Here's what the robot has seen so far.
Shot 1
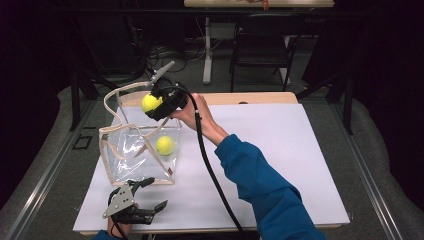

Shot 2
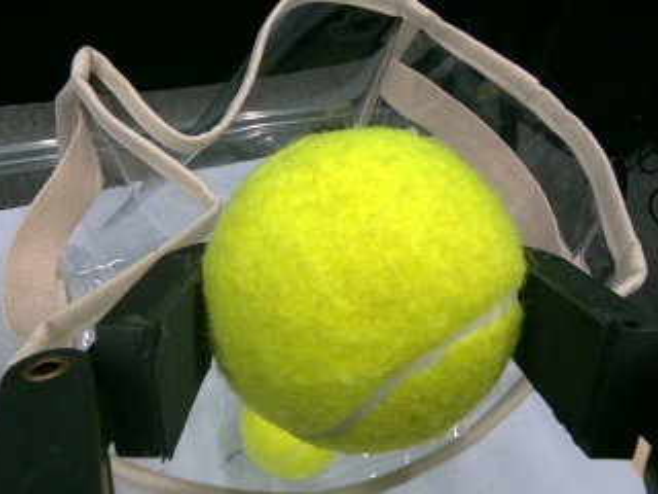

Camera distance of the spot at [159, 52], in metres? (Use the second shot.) I'd estimate 1.22 metres.
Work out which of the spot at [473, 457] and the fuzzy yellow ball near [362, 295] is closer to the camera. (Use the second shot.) I'd say the fuzzy yellow ball near [362, 295].
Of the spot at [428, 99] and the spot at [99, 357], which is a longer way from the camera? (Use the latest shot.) The spot at [428, 99] is farther.
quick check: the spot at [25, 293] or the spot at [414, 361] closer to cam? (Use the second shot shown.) The spot at [414, 361] is in front.
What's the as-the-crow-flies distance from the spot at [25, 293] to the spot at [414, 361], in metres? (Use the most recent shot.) I'd say 0.20 metres.
